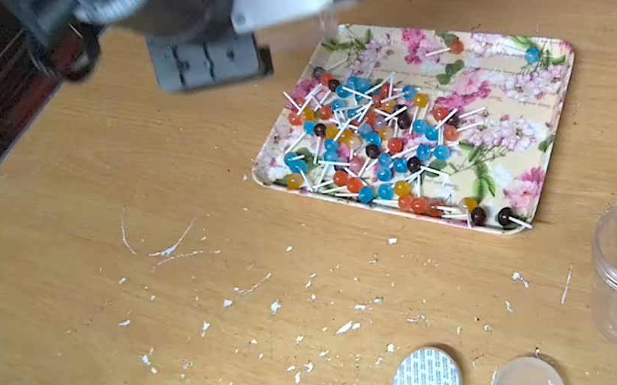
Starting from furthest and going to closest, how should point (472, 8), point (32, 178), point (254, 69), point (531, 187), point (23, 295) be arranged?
point (32, 178), point (23, 295), point (472, 8), point (531, 187), point (254, 69)

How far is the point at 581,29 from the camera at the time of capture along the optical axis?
1.545ft

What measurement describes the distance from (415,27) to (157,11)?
37.8 cm

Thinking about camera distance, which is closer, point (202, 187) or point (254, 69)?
point (254, 69)

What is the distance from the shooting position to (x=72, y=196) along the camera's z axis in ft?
2.236

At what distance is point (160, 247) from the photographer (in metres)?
0.581

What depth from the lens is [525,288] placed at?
1.242ft

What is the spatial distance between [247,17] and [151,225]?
32.2 cm

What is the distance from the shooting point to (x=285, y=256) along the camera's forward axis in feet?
1.655

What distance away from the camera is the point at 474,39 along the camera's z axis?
0.515 metres

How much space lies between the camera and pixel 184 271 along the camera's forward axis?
0.551m

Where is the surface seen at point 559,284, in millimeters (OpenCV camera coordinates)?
(198, 68, 367)

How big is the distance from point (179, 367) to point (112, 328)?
0.093 metres

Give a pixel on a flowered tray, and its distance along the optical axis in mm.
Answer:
(537, 114), 445 mm

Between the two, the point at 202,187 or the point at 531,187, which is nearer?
the point at 531,187

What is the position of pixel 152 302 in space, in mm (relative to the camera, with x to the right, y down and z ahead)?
(-138, 98, 548)

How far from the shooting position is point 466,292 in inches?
15.83

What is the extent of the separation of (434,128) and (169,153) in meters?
0.316
